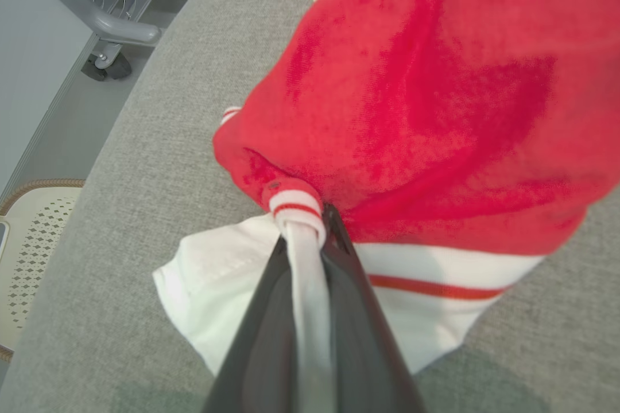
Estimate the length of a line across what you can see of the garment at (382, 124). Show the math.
Real size: about 10.6 cm
Opposite edges: (294, 34), (527, 273)
Apparent size = sqrt((527 - 294)^2 + (273 - 34)^2) = 334 px
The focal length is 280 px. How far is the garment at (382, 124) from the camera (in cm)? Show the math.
Depth = focal length * real size / apparent size = 280 * 10.6 / 334 = 8.9 cm
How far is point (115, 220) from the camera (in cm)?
12.9
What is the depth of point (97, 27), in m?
0.556
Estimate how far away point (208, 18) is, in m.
0.160
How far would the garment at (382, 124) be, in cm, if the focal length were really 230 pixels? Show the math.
Depth = focal length * real size / apparent size = 230 * 10.6 / 334 = 7.3 cm
